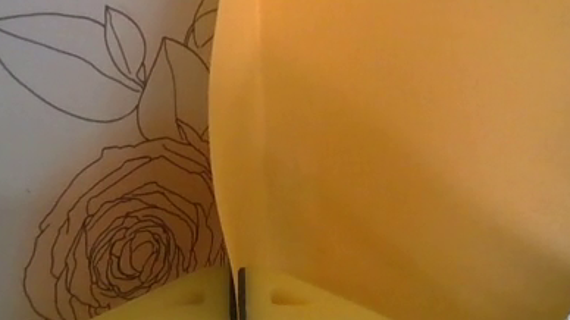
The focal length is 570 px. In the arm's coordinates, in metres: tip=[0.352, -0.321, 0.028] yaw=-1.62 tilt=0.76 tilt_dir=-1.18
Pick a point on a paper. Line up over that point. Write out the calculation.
Paper: pixel (451, 96)
Where the gripper would land: (198, 272)
Gap right in the image ≈ 0.038 m
Gap up in the image ≈ 0.030 m
Image right, in the arm's axes = (cos(yaw), sin(yaw)) = (cos(-1.62), sin(-1.62)) = (-0.049, -0.999)
Image up, in the arm's axes = (-sin(yaw), cos(yaw)) = (0.999, -0.049)
Move = gap right * image right + gap up * image up = 0.038 * (-0.049, -0.999) + 0.030 * (0.999, -0.049) = (0.028, -0.039) m
New position = tip + move = (0.352, -0.321) + (0.028, -0.039) = (0.380, -0.360) m
Distance to move = sqrt(0.028^2 + (-0.039)^2) = 0.048 m
Lined up to begin with (within 0.02 m)? 0.048 >= 0.02, so no
